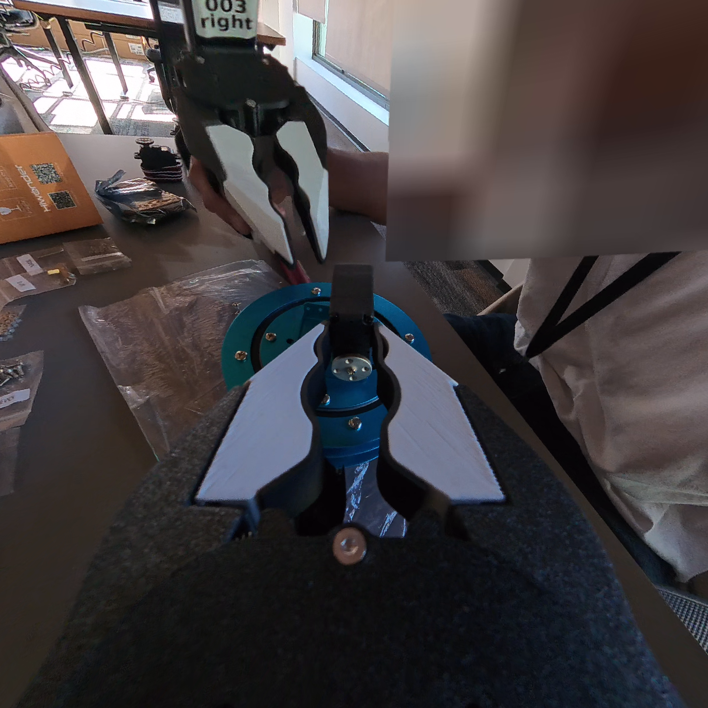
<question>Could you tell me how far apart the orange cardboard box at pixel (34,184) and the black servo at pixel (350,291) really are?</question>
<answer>about 35.6 cm</answer>
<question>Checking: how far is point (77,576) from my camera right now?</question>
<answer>about 15.0 cm</answer>
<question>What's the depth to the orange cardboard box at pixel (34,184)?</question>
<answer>about 27.9 cm</answer>
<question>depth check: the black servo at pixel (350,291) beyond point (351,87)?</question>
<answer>no</answer>
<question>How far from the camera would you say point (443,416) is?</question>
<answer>about 8.3 cm</answer>
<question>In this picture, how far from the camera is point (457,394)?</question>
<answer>about 9.1 cm</answer>
